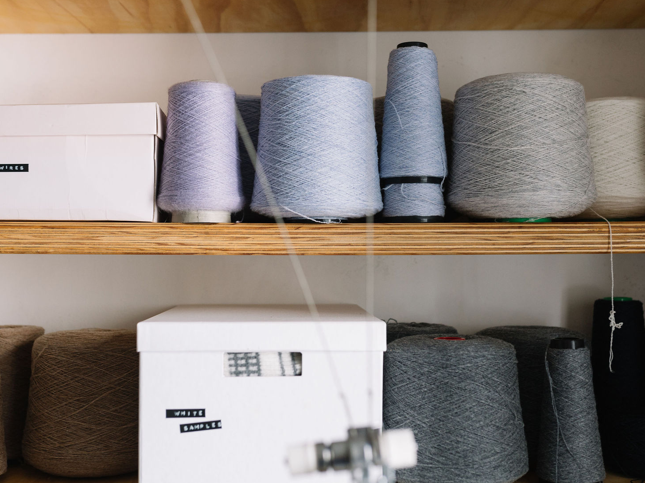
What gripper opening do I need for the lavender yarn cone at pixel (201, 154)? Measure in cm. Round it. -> 9cm
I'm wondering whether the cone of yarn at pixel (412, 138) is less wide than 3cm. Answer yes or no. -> No
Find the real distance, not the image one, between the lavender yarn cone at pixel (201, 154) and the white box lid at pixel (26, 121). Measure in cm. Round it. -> 23cm
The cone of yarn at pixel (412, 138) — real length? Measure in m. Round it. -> 0.22m
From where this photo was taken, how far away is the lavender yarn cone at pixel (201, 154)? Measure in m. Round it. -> 0.91m
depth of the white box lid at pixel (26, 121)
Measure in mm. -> 939mm
